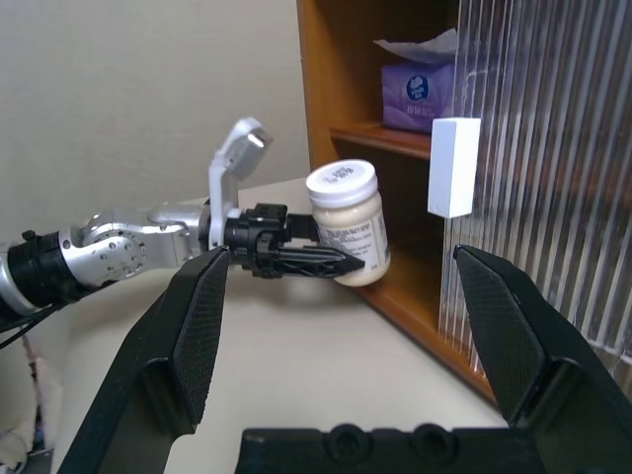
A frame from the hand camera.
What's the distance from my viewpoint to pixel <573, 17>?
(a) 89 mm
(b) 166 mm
b
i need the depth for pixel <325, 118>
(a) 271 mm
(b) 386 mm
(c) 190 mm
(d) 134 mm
b
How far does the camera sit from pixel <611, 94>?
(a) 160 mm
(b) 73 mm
a
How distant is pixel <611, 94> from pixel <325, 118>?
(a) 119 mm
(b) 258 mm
b
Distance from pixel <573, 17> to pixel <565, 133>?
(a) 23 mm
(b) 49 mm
b
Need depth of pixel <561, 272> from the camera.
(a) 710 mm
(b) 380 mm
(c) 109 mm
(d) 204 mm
d
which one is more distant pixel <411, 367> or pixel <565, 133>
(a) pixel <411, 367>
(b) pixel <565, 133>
a
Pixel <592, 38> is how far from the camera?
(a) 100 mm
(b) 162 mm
b
